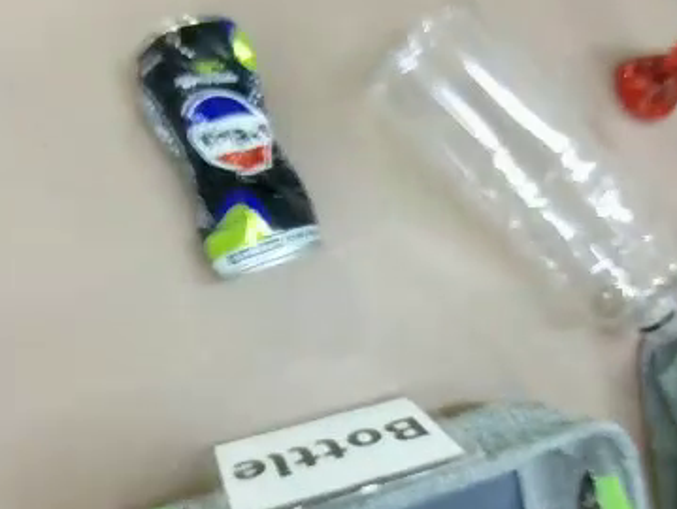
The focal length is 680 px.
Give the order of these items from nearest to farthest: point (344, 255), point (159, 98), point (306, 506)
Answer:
point (306, 506)
point (159, 98)
point (344, 255)

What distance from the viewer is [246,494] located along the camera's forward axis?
0.948 ft

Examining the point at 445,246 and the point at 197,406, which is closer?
the point at 197,406

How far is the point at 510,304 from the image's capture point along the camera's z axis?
15.99 inches

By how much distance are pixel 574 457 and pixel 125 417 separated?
25.2 cm

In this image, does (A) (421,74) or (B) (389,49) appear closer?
(A) (421,74)

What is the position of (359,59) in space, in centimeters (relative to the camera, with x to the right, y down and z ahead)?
(1.4, -11.9, 40.5)

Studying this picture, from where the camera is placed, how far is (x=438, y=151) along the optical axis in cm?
39.3

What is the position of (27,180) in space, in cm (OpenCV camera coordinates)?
(-16.6, -4.3, 34.2)

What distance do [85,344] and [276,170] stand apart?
134 millimetres

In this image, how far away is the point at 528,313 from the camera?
409 millimetres

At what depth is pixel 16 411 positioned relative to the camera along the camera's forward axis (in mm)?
322

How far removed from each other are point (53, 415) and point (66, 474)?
0.105ft

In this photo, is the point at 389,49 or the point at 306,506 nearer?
the point at 306,506

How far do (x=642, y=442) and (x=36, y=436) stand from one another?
1.239 ft

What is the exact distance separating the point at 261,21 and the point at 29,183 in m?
0.17

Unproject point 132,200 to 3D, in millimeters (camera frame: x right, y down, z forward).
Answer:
(-110, -30, 356)

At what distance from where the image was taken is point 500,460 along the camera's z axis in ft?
0.99

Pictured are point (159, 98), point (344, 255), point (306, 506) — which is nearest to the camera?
point (306, 506)

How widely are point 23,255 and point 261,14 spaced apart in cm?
19.7

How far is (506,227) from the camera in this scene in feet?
1.34

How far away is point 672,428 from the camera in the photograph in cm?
39.1

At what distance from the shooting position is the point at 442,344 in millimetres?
390
